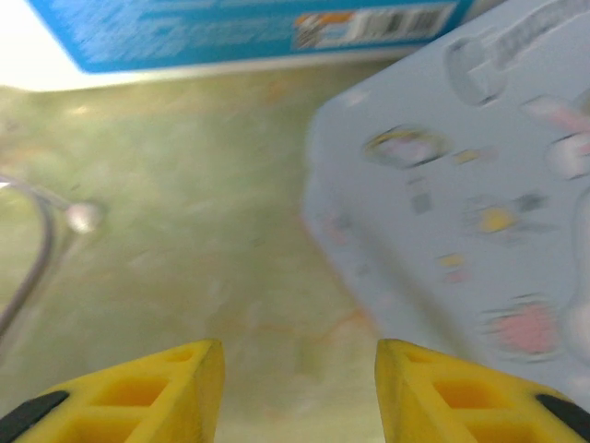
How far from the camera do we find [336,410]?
0.484 feet

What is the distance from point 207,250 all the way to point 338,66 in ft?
0.402

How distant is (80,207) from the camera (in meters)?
0.158

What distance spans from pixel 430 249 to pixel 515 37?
3.10 inches

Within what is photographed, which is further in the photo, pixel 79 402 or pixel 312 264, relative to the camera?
pixel 312 264

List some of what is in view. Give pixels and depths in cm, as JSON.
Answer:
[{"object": "tin", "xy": [461, 185], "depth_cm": 9.9}]

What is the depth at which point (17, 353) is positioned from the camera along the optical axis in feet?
0.478

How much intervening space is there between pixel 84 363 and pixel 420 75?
0.165 meters

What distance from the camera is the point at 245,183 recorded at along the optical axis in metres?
0.176

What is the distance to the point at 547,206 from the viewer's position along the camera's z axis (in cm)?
9.9

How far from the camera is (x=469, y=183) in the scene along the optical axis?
9.9 centimetres

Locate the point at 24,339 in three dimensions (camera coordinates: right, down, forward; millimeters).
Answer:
(-111, 49, 148)

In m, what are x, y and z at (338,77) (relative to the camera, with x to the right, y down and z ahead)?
(0.024, -0.079, 0.198)

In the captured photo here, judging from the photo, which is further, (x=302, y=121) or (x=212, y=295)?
(x=302, y=121)

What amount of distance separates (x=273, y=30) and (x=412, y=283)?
0.128 m

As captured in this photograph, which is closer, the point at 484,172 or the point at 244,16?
the point at 484,172

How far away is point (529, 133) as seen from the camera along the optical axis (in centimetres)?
10.5

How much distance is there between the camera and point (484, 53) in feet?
0.370
